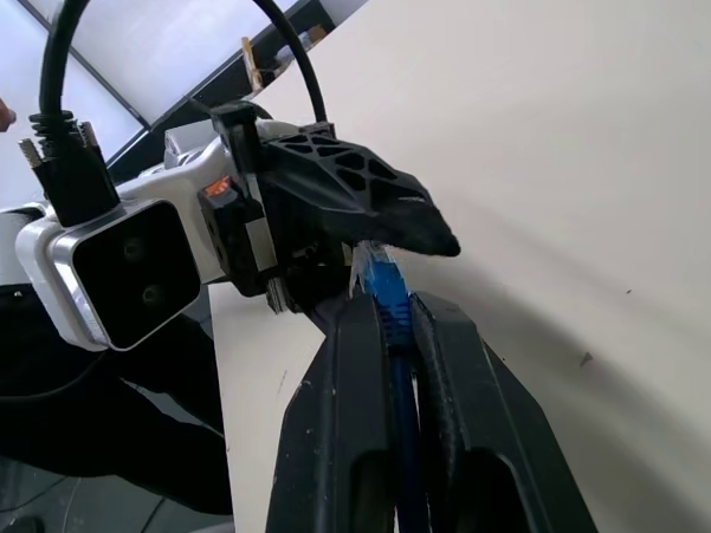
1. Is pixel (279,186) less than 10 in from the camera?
Yes.
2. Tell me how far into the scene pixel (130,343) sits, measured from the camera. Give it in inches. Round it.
6 in.
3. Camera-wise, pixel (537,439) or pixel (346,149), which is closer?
Pixel (537,439).
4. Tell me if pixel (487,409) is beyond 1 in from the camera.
Yes.
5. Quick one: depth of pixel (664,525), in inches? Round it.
5 in.
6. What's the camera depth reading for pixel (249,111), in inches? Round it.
6 in.
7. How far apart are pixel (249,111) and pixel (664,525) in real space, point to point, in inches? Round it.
7 in.
